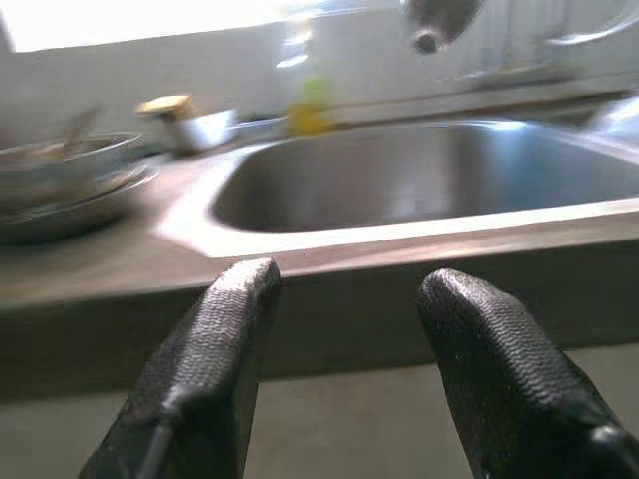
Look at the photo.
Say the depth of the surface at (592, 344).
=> About 253 millimeters.
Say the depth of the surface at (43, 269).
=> About 293 millimeters.
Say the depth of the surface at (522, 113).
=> About 658 millimeters.
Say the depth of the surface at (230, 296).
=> About 75 millimeters.
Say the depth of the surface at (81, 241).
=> About 336 millimeters.
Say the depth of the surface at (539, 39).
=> About 677 millimeters.
